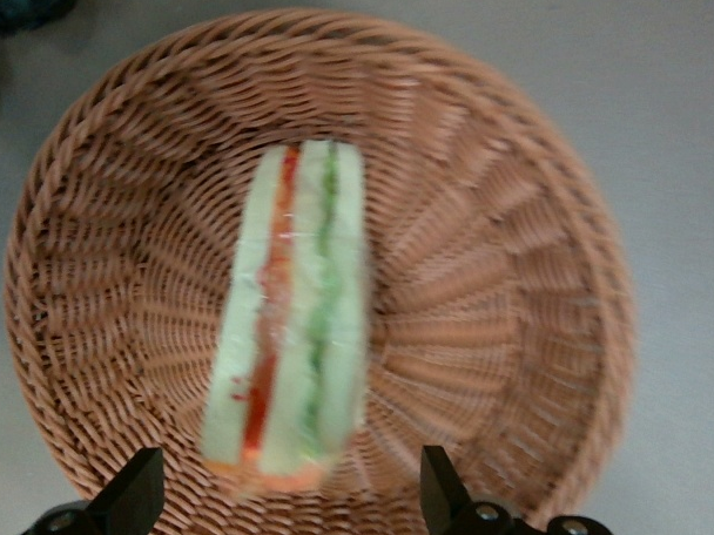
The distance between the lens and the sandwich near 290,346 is 17.5 centimetres.
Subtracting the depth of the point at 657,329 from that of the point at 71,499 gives 6.3 centimetres.
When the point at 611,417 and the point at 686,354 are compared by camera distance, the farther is the point at 686,354.
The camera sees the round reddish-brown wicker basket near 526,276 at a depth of 21.7 centimetres.
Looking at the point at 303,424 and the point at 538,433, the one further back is the point at 538,433.
